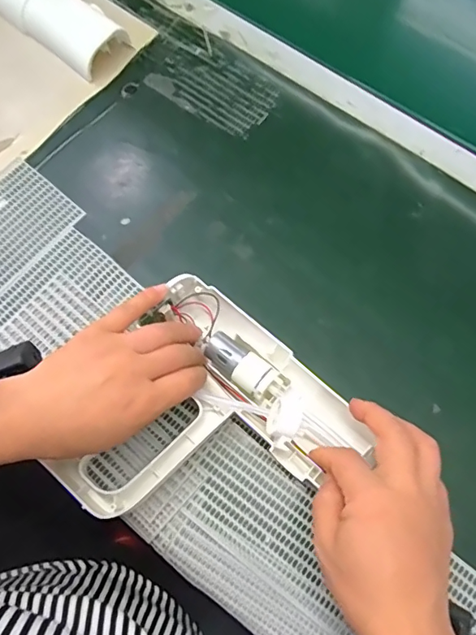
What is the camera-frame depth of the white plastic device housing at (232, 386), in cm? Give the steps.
Edges: (166, 284), (370, 452)
True size across the line of sight ~ 19.3 cm
Size in the image = sqrt((370 - 166)**2 + (452 - 284)**2) = 264 px
Focal length ~ 480 px
Depth = focal length * true size / size in the image = 480 * 19.3 / 264 = 35.1 cm
